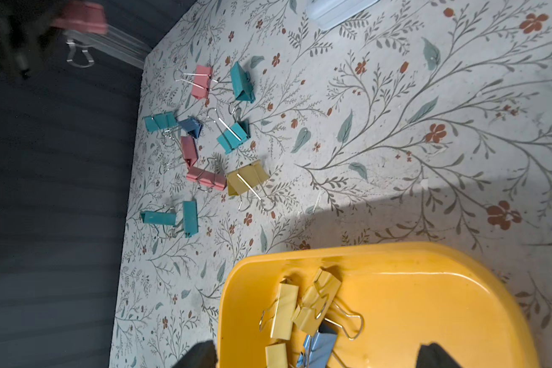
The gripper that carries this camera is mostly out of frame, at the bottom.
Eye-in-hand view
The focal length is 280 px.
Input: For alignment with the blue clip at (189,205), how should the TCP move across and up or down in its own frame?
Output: 8.3 inches left, 5.1 inches down
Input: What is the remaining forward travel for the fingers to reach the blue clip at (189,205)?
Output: Roughly 13.3 inches
